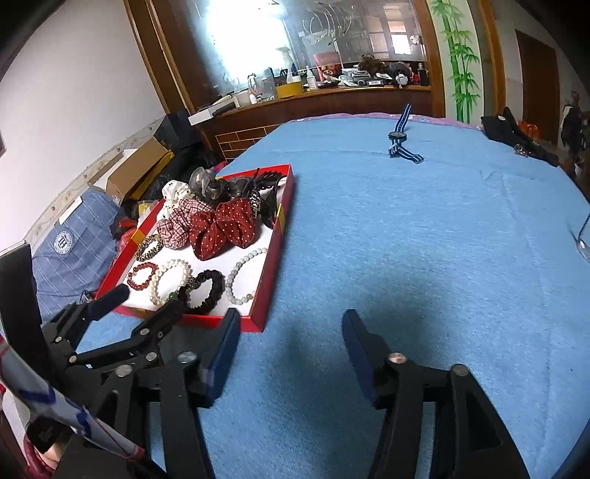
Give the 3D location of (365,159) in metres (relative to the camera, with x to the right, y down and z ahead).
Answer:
(0.132, -0.168, 0.361)

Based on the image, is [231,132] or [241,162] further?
[231,132]

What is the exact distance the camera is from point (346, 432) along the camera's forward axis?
0.375 feet

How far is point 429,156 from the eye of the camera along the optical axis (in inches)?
12.98

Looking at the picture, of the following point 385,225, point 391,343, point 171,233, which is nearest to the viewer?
point 391,343

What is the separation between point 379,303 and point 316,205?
164mm

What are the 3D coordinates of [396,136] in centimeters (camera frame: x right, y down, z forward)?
(22.1, -25.0, 39.4)

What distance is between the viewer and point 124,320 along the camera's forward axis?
235mm

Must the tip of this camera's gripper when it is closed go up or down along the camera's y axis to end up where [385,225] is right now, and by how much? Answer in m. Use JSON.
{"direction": "up", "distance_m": 0.069}

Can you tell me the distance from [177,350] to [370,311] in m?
0.185

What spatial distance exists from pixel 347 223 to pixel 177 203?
279 mm

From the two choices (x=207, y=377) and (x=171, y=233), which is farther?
(x=171, y=233)

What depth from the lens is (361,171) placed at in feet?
1.101

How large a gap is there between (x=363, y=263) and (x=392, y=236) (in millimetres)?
49

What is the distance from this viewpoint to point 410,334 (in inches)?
5.95

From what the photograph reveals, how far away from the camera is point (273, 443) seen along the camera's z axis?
11.9cm

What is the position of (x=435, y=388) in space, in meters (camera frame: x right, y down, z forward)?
(0.053, 0.050, 0.061)

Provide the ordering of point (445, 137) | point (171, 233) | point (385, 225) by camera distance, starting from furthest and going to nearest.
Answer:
point (445, 137)
point (171, 233)
point (385, 225)

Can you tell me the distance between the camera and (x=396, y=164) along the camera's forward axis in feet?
1.078

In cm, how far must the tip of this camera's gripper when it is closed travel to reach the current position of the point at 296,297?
7.6

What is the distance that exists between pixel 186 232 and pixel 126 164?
881 millimetres

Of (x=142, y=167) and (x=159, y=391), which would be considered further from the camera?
(x=142, y=167)

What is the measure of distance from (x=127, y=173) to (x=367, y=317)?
3.654 ft

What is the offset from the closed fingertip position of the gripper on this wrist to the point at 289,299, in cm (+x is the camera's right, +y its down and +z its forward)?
(-0.3, 0.5, 7.6)

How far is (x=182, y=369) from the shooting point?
0.223 feet

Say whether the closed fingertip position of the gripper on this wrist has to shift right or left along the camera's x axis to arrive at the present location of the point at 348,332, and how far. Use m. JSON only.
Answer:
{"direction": "right", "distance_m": 0.027}

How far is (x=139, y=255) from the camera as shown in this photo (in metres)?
0.312
